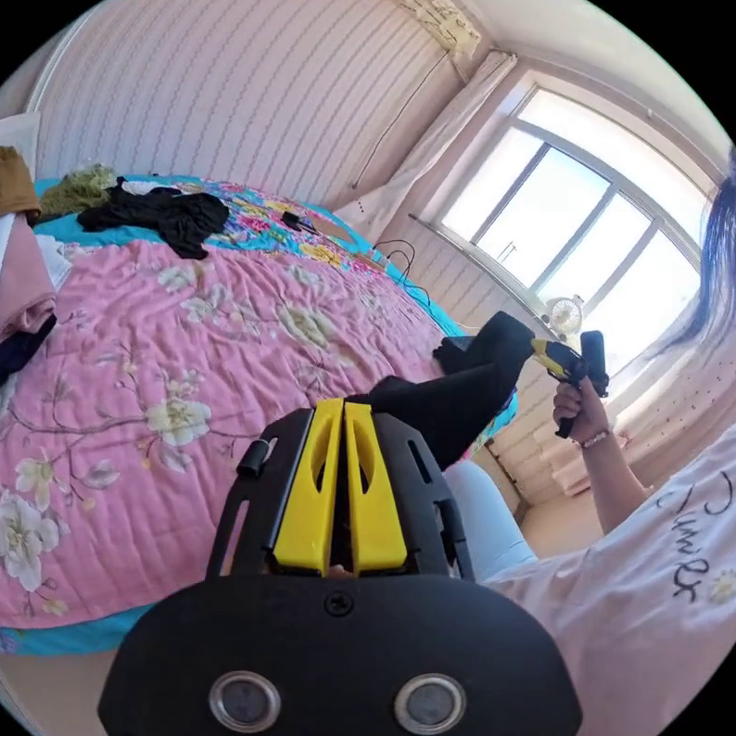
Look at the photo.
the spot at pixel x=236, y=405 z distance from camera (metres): 0.357
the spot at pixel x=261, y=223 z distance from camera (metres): 0.949
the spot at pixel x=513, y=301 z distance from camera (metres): 1.507
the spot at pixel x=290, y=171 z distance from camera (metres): 1.431
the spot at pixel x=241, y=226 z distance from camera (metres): 0.845
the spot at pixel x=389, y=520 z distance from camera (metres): 0.065
